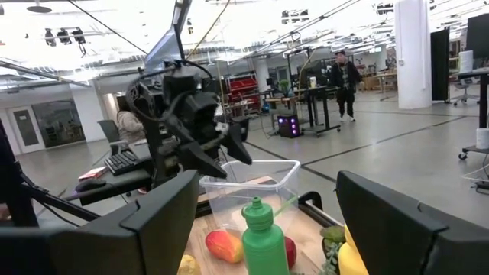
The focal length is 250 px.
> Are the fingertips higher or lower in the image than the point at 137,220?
The fingertips are higher in the image.
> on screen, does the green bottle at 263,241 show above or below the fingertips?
The green bottle at 263,241 appears below the fingertips in the photo.
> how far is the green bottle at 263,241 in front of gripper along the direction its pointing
About 22.4 centimetres, forward only.
